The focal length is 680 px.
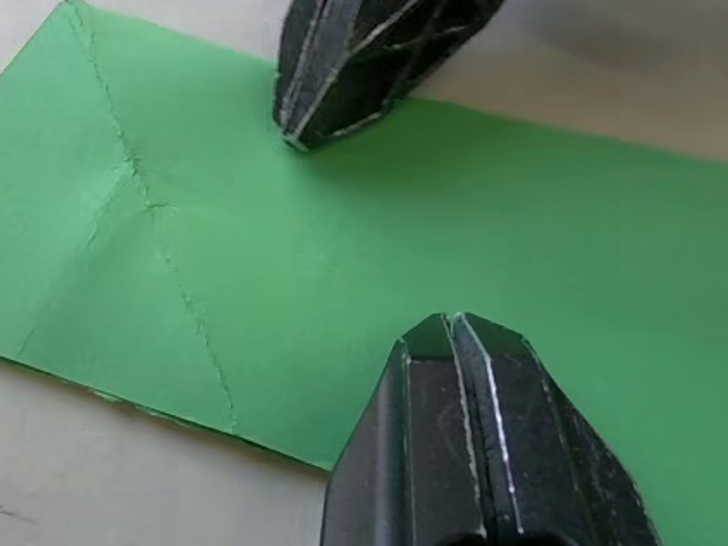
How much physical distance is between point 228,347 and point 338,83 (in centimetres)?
4.4

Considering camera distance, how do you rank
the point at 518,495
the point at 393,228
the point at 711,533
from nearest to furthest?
the point at 518,495 → the point at 711,533 → the point at 393,228

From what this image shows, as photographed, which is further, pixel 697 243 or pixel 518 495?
pixel 697 243

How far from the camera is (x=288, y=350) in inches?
3.88

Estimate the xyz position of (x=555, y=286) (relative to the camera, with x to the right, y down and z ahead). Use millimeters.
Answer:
(29, 2, 102)

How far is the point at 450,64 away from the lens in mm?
126

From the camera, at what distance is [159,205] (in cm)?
10.9

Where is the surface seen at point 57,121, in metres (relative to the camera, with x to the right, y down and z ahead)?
(-0.052, -0.026, 0.119)

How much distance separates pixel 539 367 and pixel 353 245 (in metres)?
0.041

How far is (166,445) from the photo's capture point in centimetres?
9.3

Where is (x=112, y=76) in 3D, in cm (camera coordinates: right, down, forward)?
(-4.5, -3.5, 12.4)

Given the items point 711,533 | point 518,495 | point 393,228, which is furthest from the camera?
point 393,228

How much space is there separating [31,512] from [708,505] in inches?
3.51

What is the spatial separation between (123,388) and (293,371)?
0.024 meters

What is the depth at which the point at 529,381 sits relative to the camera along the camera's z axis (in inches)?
2.80

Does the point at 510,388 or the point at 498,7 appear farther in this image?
the point at 498,7

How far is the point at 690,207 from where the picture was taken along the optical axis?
10.8 centimetres

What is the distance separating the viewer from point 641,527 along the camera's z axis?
0.197 feet

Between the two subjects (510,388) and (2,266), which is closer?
(510,388)

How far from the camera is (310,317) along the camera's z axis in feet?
0.329

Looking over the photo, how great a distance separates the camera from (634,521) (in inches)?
2.39

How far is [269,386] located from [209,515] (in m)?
0.019

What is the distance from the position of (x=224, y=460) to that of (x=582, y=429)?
4.8 centimetres
